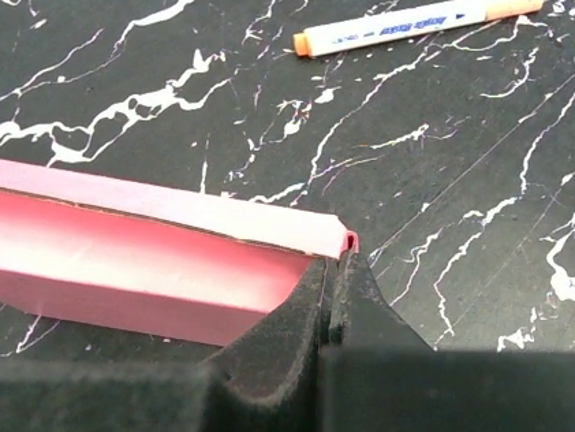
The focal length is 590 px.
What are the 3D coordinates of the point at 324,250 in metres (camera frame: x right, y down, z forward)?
(0.009, 0.008, 0.143)

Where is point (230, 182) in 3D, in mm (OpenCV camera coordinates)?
(-23, -14, 257)

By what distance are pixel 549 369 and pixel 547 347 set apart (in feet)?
0.678

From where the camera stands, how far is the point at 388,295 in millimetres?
230

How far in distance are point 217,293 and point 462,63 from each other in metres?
0.175

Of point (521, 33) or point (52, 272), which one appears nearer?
point (52, 272)

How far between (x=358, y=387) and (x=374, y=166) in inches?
8.82

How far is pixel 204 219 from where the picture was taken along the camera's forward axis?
0.498 feet

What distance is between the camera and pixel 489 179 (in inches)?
9.58

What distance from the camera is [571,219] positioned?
23.2cm

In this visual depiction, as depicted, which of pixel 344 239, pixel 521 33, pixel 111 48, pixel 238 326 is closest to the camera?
pixel 344 239

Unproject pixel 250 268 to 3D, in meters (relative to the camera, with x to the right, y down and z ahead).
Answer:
(-0.009, 0.013, 0.156)

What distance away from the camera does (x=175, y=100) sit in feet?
0.906

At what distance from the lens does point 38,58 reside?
29.4 centimetres

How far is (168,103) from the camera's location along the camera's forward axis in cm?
27.6

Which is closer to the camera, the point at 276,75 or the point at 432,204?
the point at 432,204

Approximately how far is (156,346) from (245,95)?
11.6 cm

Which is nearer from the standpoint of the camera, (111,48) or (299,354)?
(299,354)

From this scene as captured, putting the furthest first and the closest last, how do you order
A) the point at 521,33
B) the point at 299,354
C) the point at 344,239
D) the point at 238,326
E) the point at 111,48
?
the point at 111,48 > the point at 521,33 > the point at 238,326 > the point at 344,239 > the point at 299,354

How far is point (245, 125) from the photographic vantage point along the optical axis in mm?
267

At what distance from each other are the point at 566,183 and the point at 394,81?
0.293 feet

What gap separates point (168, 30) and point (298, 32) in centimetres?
6.3

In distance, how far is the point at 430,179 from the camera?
24.7cm
